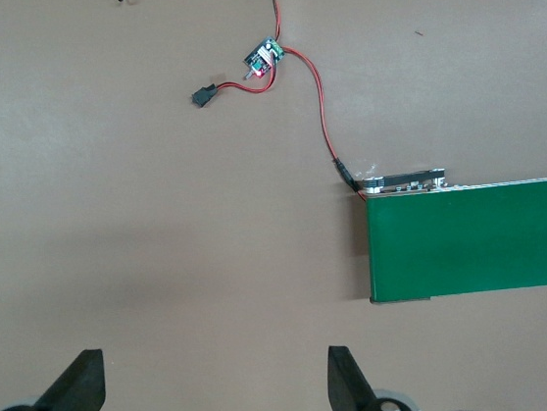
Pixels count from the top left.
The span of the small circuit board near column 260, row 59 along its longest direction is 6.2 cm.
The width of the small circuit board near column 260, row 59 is 3.6 cm.
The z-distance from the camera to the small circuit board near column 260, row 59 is 54.1 cm.
